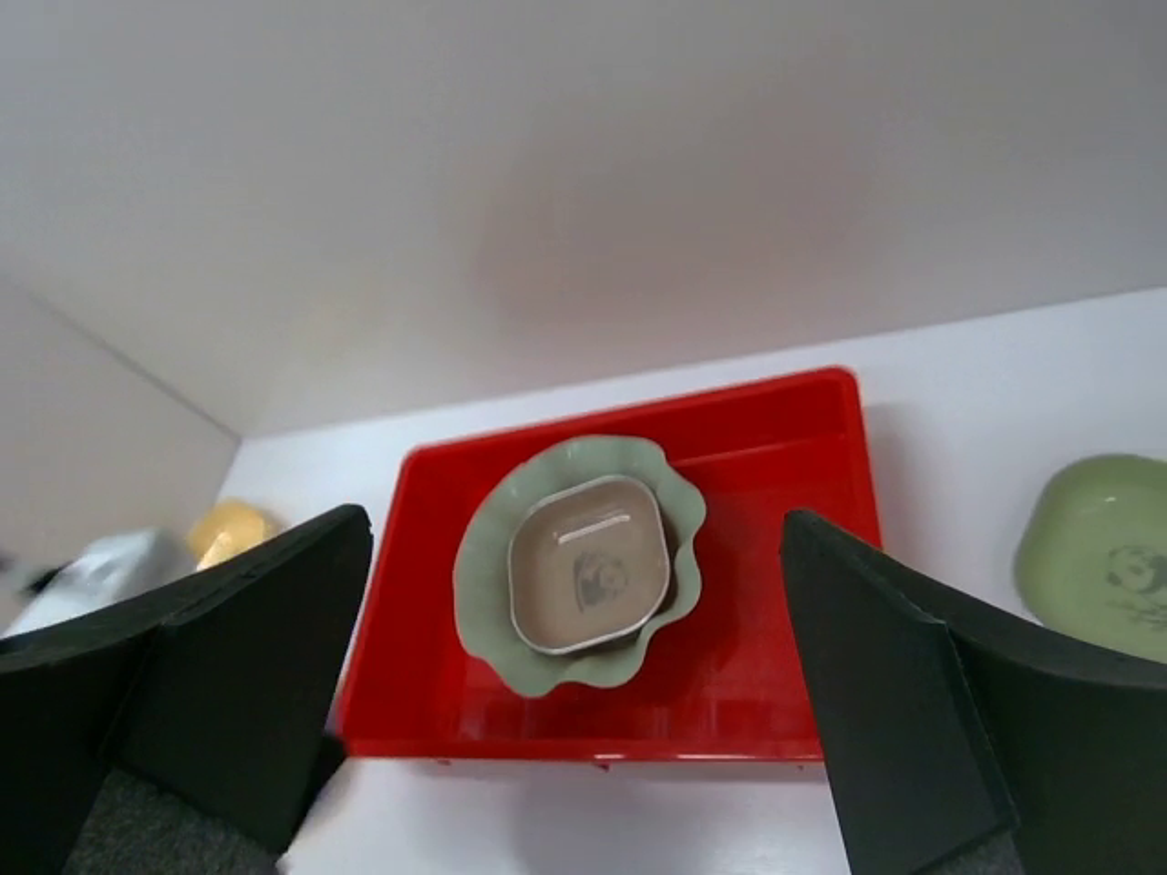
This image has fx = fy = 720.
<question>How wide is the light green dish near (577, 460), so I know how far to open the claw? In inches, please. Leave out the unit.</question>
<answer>8</answer>
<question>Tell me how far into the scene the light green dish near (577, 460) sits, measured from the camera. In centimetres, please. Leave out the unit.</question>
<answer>64</answer>
